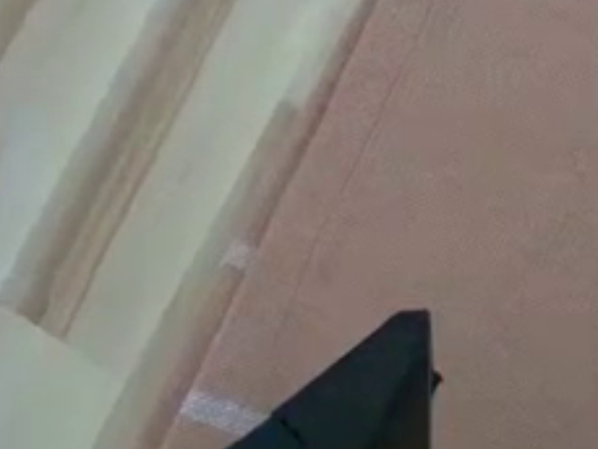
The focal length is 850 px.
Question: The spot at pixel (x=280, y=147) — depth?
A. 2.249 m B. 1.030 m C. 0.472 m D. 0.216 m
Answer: D

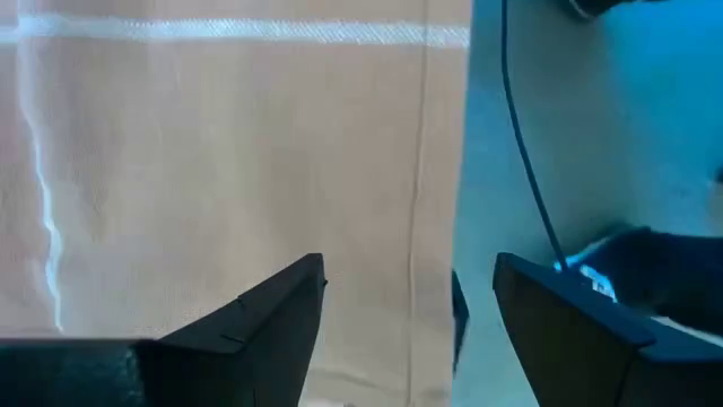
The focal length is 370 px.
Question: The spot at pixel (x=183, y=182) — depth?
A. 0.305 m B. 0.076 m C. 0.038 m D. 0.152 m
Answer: D

